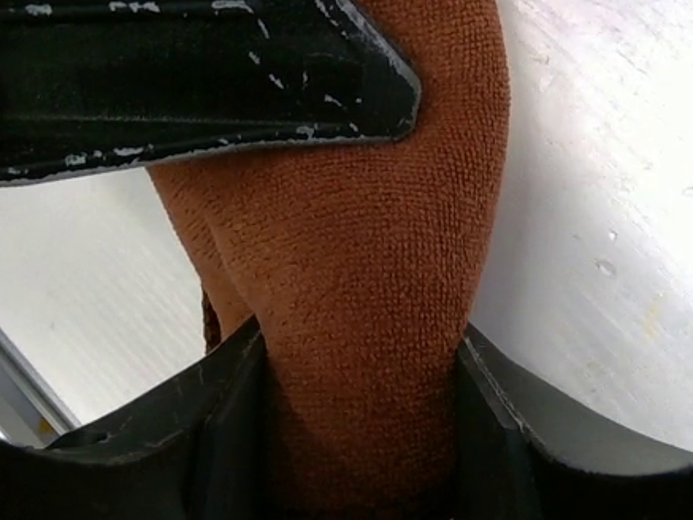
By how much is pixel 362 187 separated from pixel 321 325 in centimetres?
2.6

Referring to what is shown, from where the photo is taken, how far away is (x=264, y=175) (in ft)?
0.376

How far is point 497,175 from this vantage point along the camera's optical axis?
0.409ft

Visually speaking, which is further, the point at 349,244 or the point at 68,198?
the point at 68,198

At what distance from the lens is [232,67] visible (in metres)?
0.100

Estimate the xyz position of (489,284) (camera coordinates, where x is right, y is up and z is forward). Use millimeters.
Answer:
(35, -6, 153)

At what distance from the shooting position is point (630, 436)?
0.076 meters

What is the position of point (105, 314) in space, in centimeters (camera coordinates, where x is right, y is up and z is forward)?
(-7.5, -1.7, 19.6)

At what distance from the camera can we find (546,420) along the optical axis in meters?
0.083

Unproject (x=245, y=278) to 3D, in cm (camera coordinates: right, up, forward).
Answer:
(-1.9, -0.3, 12.0)

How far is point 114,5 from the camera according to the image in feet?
0.296

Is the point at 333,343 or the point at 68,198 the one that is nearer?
the point at 333,343

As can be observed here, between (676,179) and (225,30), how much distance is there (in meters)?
0.102

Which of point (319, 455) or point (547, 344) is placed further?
point (547, 344)

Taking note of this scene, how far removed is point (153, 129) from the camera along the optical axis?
102mm

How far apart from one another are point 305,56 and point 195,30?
18 mm

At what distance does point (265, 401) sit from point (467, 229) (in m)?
0.053

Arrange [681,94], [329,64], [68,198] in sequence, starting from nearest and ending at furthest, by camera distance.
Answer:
1. [329,64]
2. [681,94]
3. [68,198]

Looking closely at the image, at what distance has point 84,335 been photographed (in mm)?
199

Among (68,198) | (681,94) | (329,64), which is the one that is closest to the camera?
(329,64)

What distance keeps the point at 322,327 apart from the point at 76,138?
0.051m

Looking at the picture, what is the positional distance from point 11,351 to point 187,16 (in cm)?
16.2

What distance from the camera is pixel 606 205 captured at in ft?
0.465
